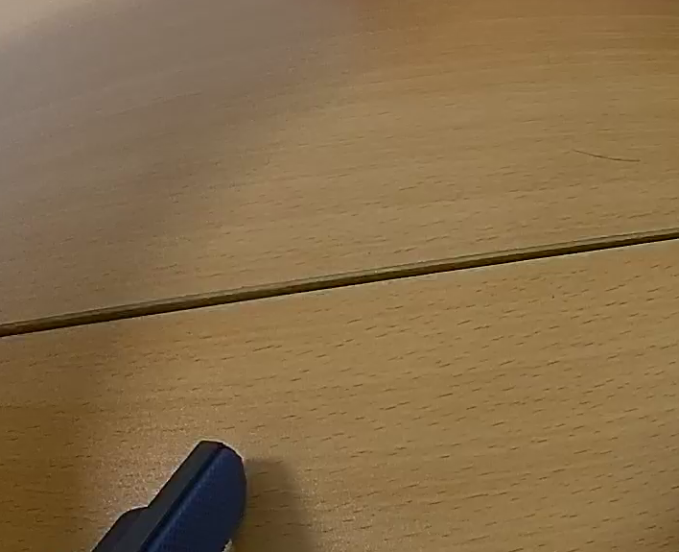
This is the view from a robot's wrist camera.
Is distance camera to the desk @ x=390, y=106 smaller than 10 cm? Yes or no? No.
What is the direct line distance between point x=585, y=21 and the desk @ x=390, y=106 in cm? Leave out the unit. 8.4
Tell me how far into the scene point x=65, y=4 sits, measured from the camera. Answer in cm. Leave out the unit. 30.6
is point x=585, y=21 nearer to camera compared to point x=259, y=213
Yes or no? No.
Estimate how far from the lens point x=216, y=66 is. Answer in cm. Leave out the unit. 21.2
Tell me which of point x=403, y=15 and point x=177, y=173 is more distant from the lens. point x=403, y=15
